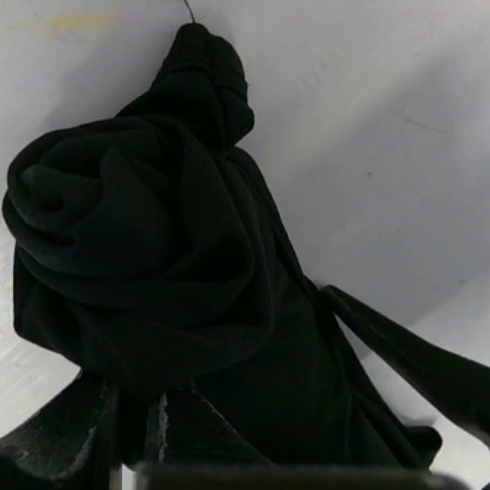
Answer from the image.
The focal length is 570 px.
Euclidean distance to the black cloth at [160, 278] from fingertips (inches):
1.6
